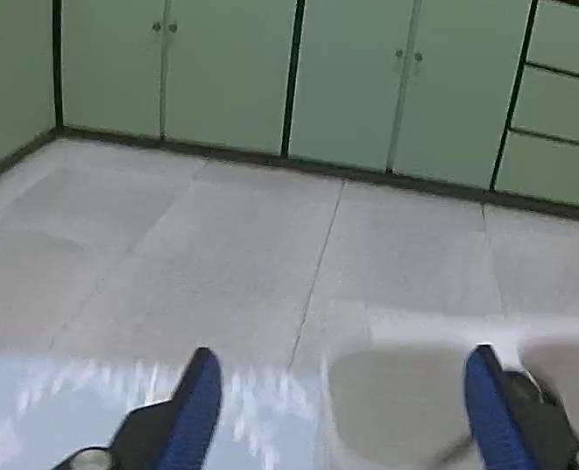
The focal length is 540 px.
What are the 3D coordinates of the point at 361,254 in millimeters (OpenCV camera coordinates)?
(197, 53, 1468)

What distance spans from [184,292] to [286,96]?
0.832 m

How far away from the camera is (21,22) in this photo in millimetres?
1594

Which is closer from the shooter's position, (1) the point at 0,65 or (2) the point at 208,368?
(2) the point at 208,368

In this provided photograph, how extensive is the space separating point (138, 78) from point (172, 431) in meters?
1.939

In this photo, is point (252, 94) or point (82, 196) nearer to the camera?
point (82, 196)

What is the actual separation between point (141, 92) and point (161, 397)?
174.5 centimetres

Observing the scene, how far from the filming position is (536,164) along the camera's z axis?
66.78 inches

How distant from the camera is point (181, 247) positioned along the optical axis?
1431 mm

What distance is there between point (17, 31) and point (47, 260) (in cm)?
86.3

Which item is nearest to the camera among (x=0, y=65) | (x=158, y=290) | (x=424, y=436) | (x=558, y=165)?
(x=424, y=436)

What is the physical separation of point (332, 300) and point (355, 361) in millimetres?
1088

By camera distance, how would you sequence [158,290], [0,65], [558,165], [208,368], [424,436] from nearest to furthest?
1. [208,368]
2. [424,436]
3. [158,290]
4. [0,65]
5. [558,165]

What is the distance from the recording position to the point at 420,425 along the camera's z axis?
0.196 metres

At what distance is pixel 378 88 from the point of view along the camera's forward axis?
169.7cm

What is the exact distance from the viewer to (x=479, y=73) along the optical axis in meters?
1.596

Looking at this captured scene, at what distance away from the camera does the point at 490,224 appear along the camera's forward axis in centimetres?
168.4

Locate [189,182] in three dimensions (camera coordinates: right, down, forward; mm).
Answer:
(-334, -173, 1768)

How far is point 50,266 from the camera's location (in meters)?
1.290

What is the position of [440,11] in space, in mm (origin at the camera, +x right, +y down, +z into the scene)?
(460, -698, 1528)

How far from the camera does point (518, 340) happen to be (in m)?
0.215

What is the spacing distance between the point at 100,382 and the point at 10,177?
5.414 feet
